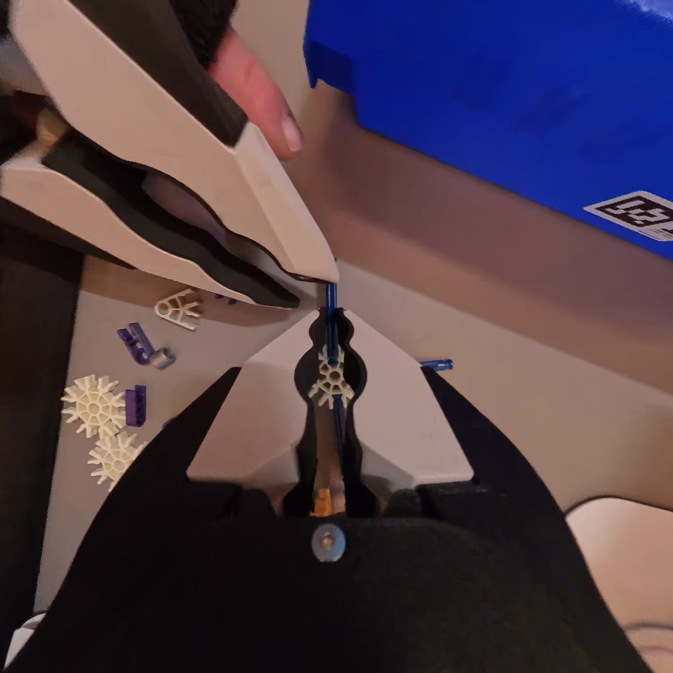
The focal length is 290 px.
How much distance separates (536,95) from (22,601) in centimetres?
36.7

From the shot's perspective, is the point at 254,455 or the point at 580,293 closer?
the point at 254,455

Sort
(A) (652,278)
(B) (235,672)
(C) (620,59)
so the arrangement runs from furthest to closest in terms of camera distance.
(A) (652,278) → (C) (620,59) → (B) (235,672)

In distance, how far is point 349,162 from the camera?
153mm

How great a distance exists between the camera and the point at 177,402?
6.79 inches

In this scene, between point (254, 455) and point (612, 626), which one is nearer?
point (612, 626)

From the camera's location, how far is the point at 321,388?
168 mm

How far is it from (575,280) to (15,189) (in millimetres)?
235

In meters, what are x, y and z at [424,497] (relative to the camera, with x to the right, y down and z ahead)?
(0.018, 0.033, 0.061)

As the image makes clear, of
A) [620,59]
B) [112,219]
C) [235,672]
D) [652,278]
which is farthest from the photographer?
[652,278]

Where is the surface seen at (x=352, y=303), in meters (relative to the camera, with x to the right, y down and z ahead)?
(0.008, -0.018, 0.163)

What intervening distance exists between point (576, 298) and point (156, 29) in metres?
0.198

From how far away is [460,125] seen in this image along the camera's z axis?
0.114m

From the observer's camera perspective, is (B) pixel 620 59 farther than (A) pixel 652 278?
No

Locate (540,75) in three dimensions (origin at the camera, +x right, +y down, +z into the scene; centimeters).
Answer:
(5.3, -6.8, 7.8)

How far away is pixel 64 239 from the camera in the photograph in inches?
4.03

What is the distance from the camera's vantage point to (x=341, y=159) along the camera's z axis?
153mm

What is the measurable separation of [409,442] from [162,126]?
96mm

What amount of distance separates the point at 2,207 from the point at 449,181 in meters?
0.180

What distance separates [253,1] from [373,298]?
154 mm

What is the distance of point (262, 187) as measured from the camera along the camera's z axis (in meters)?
0.084

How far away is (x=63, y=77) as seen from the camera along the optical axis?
63mm

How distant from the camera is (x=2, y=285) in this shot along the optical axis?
0.144m
